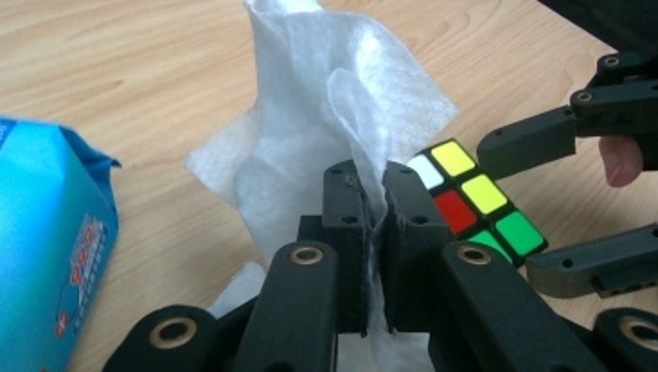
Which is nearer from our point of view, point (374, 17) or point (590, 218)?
point (590, 218)

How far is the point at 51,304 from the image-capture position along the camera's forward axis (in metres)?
0.111

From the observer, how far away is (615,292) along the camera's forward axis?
0.127 meters

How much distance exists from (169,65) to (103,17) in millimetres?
61

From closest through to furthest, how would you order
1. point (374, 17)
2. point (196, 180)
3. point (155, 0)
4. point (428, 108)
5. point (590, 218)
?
point (428, 108)
point (196, 180)
point (590, 218)
point (155, 0)
point (374, 17)

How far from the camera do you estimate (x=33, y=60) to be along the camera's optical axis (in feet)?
0.704

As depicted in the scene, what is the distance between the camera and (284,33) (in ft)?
0.302

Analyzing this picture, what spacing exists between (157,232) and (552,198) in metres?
0.220

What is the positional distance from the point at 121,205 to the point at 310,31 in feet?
0.431

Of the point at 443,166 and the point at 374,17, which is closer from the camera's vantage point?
the point at 443,166

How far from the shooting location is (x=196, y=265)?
0.167m

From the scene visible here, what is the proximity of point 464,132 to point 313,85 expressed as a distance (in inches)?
7.33

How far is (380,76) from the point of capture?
88mm

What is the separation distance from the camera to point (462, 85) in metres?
0.282

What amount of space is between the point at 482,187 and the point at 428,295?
0.312 ft

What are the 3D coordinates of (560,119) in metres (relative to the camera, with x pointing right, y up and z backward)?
(0.094, 0.027, -0.156)

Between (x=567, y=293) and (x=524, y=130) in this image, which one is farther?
(x=524, y=130)

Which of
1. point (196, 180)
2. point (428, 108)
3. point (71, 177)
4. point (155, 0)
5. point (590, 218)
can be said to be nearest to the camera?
point (428, 108)

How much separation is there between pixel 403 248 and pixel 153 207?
0.484 feet

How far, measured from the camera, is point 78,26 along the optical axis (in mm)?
237

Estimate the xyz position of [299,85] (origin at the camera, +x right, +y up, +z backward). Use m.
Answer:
(-0.007, 0.024, -0.093)

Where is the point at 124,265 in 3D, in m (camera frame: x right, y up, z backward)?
(-0.084, -0.033, -0.161)

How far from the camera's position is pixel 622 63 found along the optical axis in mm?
160
